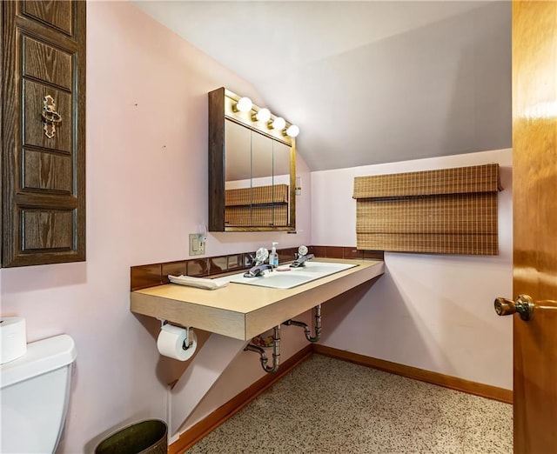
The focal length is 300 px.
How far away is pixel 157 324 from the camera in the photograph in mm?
1441

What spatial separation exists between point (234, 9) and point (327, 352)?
8.36 feet

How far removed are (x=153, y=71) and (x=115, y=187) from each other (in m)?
0.58

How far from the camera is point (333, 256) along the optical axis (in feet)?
8.60

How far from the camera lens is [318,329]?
2088 millimetres

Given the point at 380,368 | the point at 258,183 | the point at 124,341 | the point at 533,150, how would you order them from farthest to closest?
the point at 380,368
the point at 258,183
the point at 124,341
the point at 533,150

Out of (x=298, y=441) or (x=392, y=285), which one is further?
(x=392, y=285)

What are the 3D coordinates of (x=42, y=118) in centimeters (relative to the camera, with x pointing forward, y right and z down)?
(87, -68, -31)

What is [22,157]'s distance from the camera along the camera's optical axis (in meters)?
0.83

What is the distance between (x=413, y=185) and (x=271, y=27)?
4.67ft

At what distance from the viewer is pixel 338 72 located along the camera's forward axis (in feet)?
5.94

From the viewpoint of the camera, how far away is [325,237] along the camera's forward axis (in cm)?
267

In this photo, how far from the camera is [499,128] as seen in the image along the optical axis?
73.3 inches

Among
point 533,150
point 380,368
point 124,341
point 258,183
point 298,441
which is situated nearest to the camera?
point 533,150

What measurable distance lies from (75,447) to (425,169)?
8.15ft

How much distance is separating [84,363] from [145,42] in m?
1.40

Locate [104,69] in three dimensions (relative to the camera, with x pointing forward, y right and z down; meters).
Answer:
(1.22, -0.71, -0.64)

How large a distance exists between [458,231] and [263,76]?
1662mm

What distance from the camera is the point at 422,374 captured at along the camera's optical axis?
2266 millimetres

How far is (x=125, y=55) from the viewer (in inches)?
51.2

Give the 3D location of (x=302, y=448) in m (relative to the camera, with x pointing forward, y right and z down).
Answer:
(1.59, 0.13, 1.16)

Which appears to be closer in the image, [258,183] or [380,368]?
[258,183]

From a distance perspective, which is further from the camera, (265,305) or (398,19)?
(398,19)
